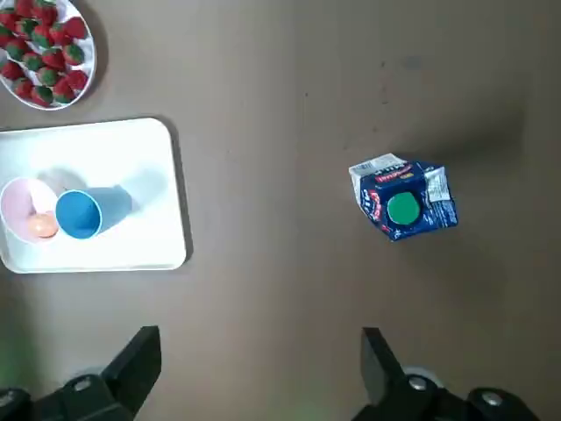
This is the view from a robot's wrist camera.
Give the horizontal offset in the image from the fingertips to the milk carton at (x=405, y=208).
right by 14.1 cm
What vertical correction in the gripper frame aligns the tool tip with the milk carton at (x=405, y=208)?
up by 3.4 cm
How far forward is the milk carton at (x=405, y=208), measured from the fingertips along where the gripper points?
21.4 cm
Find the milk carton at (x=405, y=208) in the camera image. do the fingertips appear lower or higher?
lower
